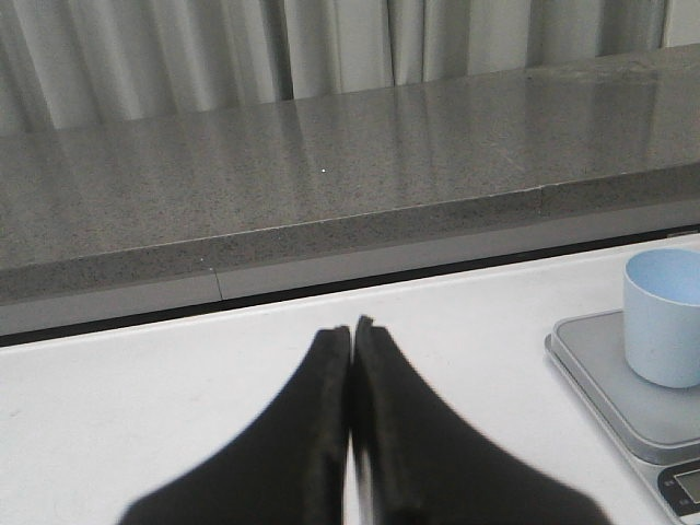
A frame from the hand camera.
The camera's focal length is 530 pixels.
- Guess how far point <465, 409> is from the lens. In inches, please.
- 17.8 inches.
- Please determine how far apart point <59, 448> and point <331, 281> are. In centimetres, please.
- 30.7 centimetres.
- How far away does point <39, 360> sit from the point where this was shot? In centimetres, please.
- 57.0 centimetres.
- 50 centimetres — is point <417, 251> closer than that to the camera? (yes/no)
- No.
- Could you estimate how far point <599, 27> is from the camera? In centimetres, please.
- 116.9 centimetres.
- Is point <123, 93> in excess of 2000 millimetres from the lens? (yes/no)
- No.
